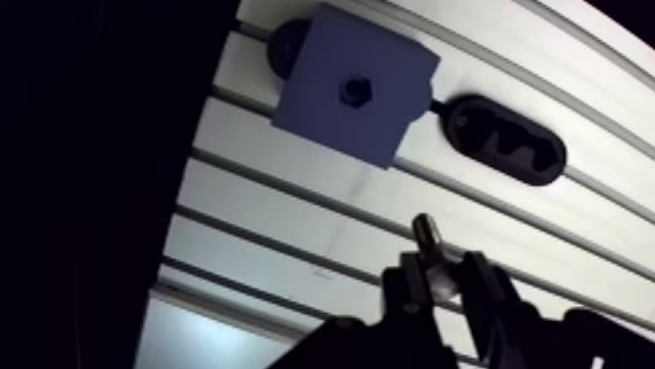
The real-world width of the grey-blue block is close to 8 centimetres.
